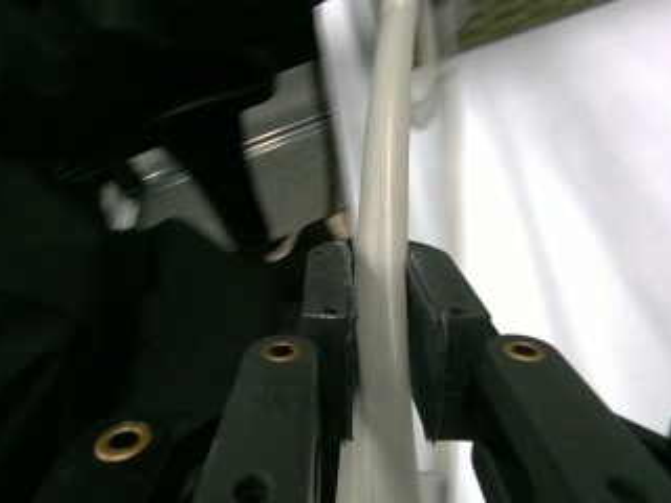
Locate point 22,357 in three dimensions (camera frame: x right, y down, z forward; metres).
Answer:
(-0.168, 0.057, 0.243)

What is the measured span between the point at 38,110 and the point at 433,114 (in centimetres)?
32.7

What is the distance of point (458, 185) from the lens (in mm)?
299

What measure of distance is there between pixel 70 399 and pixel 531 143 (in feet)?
1.071

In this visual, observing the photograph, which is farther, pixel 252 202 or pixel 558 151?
pixel 252 202

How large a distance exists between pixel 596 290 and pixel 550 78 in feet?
0.569

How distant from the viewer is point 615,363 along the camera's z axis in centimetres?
20.9

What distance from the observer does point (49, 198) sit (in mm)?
329

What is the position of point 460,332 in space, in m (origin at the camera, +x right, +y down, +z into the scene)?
(0.020, 0.013, 0.074)

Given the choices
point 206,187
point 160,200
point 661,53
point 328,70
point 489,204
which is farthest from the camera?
point 160,200

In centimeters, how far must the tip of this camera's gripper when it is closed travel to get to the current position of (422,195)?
20.2

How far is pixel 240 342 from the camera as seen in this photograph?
0.314 m

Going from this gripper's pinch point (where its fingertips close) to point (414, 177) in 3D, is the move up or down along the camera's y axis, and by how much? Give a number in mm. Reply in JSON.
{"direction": "up", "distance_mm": 58}

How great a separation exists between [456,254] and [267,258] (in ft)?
0.809

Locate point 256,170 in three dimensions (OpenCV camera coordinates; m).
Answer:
(-0.228, -0.235, 1.327)

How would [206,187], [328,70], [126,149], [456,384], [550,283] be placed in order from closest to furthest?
1. [456,384]
2. [550,283]
3. [328,70]
4. [126,149]
5. [206,187]

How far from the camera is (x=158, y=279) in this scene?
0.366 meters

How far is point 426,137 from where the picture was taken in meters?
0.333

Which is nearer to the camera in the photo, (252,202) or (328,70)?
(328,70)

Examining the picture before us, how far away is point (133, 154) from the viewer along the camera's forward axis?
0.473m

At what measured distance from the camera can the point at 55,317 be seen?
0.259 metres

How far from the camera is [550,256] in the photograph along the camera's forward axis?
0.819 ft

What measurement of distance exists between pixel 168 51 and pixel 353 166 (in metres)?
0.180

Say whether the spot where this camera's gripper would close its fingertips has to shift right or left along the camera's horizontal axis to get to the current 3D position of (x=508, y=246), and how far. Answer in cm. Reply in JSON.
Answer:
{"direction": "right", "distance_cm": 9.1}

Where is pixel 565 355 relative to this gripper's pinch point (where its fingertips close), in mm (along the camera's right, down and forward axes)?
(102, 43, 106)

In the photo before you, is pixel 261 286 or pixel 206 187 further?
pixel 206 187

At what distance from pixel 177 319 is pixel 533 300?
0.785 ft
